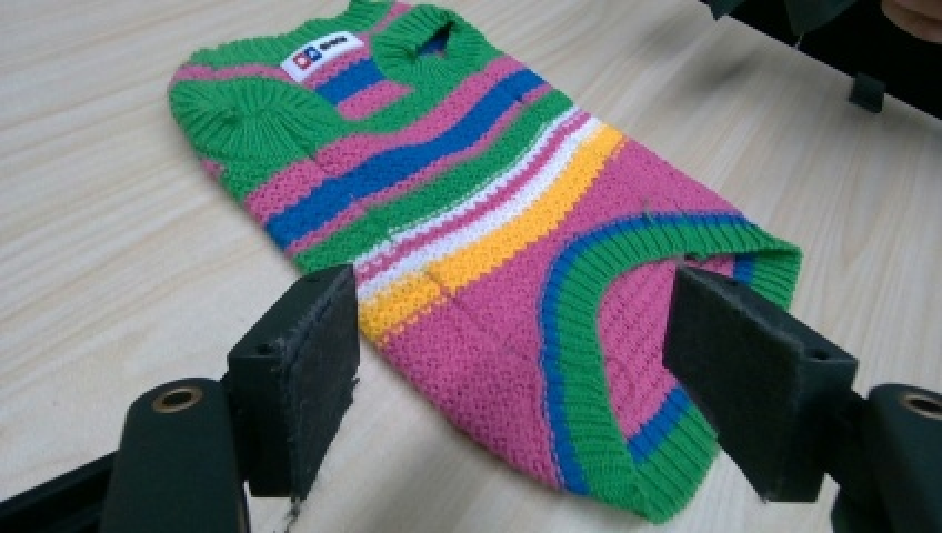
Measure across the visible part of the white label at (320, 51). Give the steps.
Real size ≈ 3.7 cm
Edges: (287, 71), (352, 34)
Apparent size = √((352 - 287)² + (71 - 34)²) = 75 px
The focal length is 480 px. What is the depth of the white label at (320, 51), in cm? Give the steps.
Distance from the camera = focal length · real size / apparent size = 480 · 3.7 / 75 = 23.7 cm
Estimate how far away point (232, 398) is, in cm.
6.7
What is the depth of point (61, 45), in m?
0.216
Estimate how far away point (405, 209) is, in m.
0.188
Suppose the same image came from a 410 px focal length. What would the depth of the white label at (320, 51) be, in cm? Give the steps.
Distance from the camera = focal length · real size / apparent size = 410 · 3.7 / 75 = 20.2 cm
